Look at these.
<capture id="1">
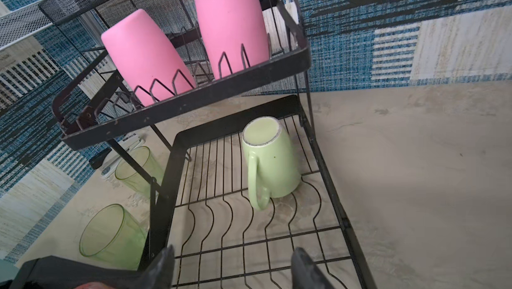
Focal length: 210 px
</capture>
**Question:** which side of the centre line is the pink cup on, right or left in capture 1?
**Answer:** Left

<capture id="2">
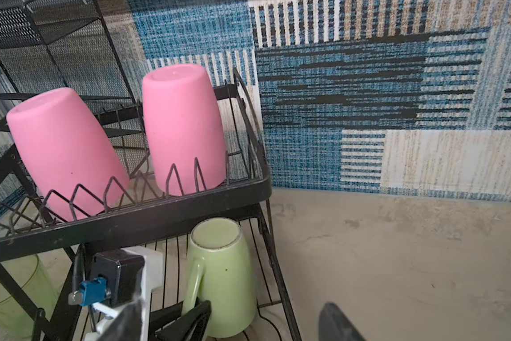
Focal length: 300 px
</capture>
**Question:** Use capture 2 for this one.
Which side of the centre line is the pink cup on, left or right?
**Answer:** Left

